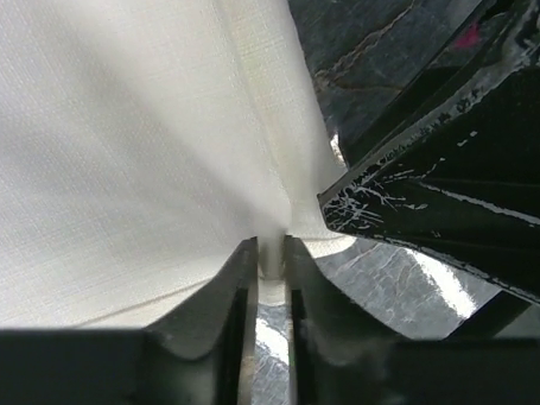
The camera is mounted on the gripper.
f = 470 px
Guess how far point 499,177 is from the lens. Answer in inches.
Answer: 4.0 in
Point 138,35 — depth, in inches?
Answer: 5.0 in
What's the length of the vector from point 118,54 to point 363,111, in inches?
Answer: 3.2 in
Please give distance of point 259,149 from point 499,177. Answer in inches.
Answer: 2.9 in
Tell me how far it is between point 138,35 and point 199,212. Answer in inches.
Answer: 2.3 in
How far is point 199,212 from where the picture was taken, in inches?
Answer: 6.0 in
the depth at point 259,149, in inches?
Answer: 5.9 in
